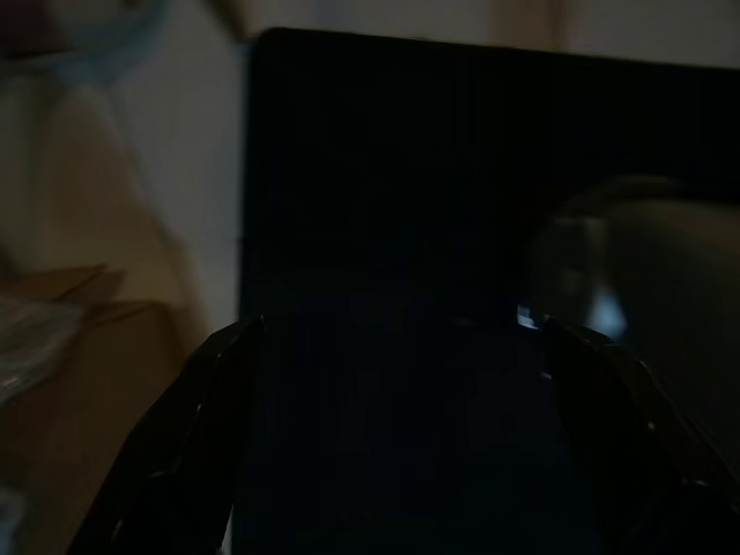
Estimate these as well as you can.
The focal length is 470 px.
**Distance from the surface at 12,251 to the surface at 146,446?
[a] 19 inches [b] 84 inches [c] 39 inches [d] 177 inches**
c

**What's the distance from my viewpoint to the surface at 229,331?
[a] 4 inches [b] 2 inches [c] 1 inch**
a

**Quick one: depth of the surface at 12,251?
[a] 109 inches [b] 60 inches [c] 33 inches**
c

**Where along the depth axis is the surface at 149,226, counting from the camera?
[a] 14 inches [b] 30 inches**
b

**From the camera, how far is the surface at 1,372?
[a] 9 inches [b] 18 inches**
b

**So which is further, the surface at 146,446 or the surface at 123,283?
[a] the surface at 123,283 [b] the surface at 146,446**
a

